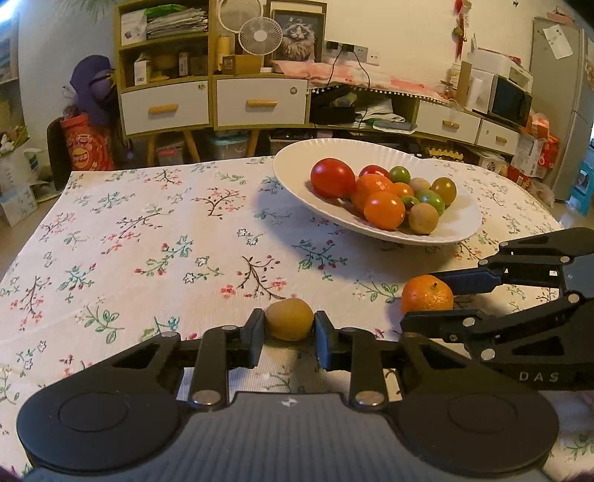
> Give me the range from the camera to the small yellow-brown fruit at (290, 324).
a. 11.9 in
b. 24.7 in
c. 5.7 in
c. 5.7 in
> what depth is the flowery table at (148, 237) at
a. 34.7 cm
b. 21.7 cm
b. 21.7 cm
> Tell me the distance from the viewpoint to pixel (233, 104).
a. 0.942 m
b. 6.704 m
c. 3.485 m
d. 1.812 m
a. 0.942 m
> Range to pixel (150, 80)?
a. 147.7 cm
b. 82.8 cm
b. 82.8 cm
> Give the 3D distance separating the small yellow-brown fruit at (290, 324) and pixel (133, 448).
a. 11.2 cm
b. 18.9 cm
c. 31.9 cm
a. 11.2 cm
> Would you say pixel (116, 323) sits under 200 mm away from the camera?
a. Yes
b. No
a. Yes
